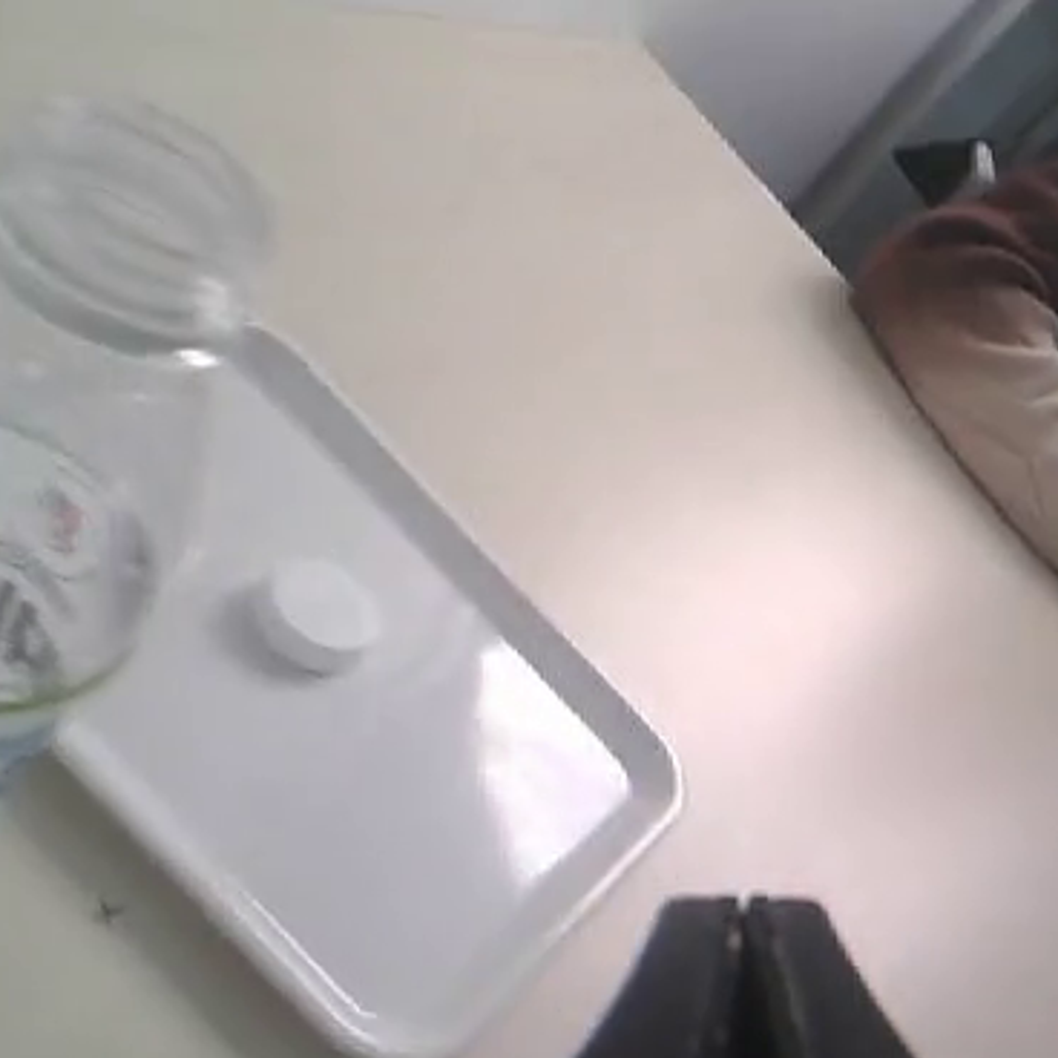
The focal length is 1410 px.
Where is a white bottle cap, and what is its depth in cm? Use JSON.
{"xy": [320, 619], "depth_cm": 46.3}
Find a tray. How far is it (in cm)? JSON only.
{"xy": [395, 826], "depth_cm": 44.4}
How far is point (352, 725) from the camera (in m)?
0.458
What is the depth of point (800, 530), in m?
0.725
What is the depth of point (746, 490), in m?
0.714
